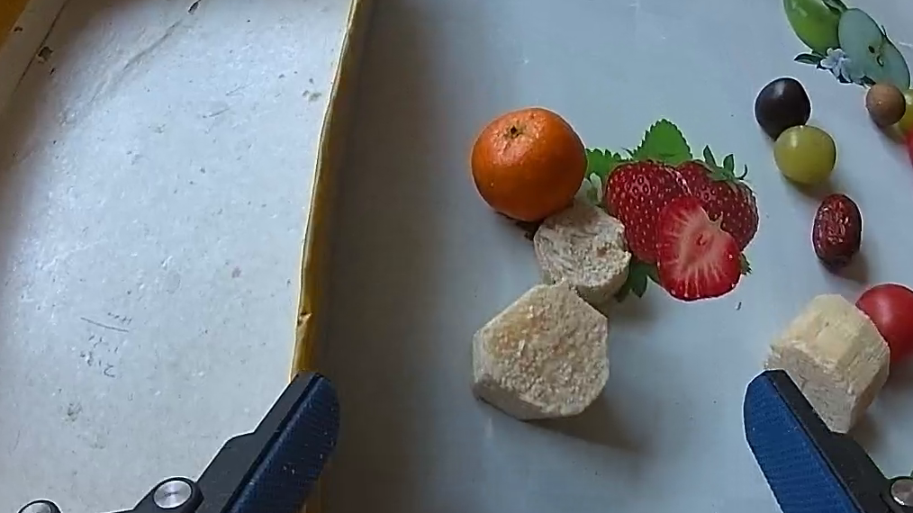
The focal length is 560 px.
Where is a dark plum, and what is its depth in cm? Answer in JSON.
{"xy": [783, 103], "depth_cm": 20.6}
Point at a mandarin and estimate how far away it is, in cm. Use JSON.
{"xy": [527, 164], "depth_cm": 16.1}
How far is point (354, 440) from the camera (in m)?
0.141
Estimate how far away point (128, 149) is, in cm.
16.7
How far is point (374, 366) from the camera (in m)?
0.152
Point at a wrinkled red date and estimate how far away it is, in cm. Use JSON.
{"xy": [836, 227], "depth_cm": 18.4}
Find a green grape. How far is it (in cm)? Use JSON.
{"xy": [803, 154], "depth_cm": 19.9}
